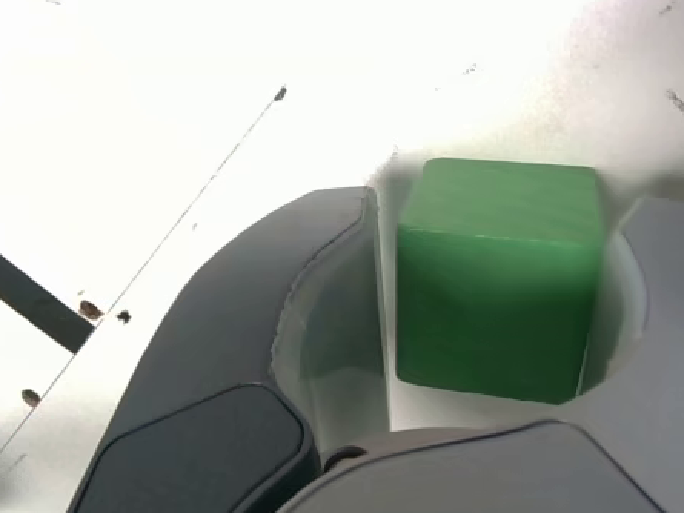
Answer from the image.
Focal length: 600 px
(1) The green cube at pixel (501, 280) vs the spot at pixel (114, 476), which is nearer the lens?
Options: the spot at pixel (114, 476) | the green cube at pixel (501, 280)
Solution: the spot at pixel (114, 476)
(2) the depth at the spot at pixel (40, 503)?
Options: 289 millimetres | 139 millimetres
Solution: 289 millimetres
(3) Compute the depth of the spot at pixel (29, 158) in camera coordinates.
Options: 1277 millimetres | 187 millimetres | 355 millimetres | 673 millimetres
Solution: 187 millimetres
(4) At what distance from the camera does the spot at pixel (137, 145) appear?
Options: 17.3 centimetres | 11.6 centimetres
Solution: 17.3 centimetres
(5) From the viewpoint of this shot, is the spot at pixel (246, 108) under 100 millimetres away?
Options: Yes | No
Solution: No
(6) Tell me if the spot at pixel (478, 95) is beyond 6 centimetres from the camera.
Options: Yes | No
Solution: Yes
